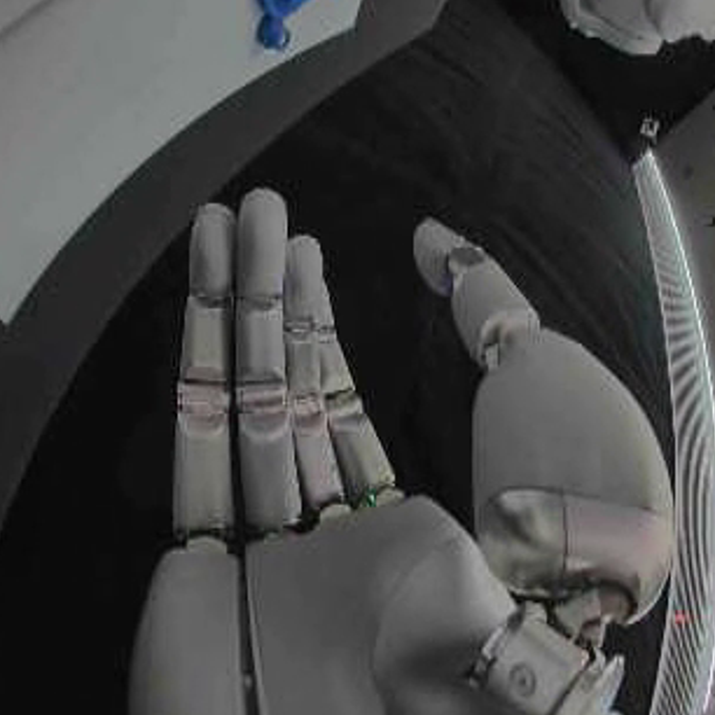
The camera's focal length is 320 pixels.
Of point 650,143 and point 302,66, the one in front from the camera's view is point 302,66.
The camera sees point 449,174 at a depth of 89.3 centimetres.
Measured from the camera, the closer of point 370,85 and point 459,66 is point 370,85.
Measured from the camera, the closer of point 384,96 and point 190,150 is point 190,150.
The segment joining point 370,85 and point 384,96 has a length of 5.6 centimetres.
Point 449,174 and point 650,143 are 281.0 centimetres apart.
